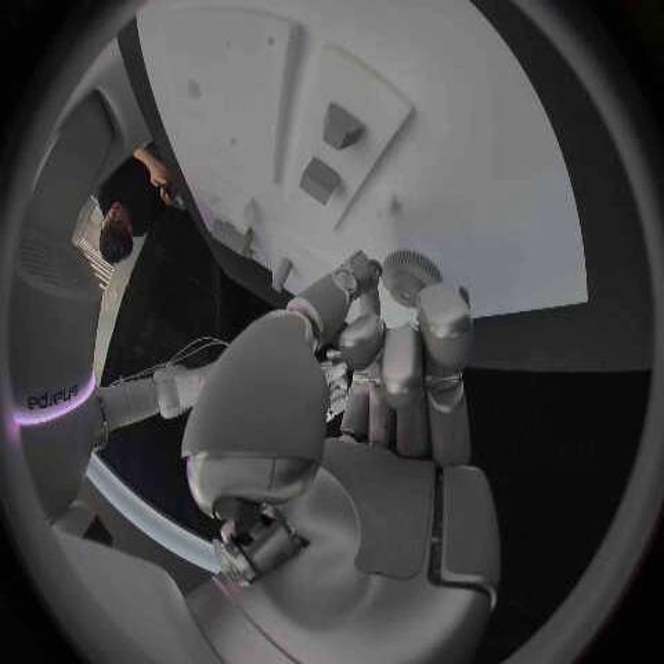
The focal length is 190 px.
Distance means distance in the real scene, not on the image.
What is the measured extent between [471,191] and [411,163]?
38 mm

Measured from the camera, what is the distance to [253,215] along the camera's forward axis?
0.670 feet

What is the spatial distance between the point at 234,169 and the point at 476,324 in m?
0.295

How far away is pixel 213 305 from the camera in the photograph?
1163 millimetres

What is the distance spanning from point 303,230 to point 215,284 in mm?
1276

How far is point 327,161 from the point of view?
0.336 feet

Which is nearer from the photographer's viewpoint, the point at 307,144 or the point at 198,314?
the point at 307,144

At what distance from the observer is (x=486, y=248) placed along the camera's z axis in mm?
103

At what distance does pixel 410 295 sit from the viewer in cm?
16.8

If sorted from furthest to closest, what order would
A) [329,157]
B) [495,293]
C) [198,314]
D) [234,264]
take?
[198,314], [234,264], [495,293], [329,157]

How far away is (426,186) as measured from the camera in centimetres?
9.5

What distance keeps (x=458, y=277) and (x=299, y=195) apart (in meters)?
0.150

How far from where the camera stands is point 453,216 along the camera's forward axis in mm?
101

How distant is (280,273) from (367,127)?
186mm

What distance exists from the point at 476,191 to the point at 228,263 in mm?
558

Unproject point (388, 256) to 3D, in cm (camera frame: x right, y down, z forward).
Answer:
(5.1, -5.8, 16.9)

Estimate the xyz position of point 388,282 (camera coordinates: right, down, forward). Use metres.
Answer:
(0.053, -0.040, 0.180)

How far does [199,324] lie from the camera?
1078mm

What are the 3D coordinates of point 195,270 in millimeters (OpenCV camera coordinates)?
(-943, -341, 1044)

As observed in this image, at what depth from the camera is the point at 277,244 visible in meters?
0.221

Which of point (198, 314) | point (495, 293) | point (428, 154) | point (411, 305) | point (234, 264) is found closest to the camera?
point (428, 154)

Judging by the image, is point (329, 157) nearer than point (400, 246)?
Yes

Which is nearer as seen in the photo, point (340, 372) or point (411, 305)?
point (411, 305)
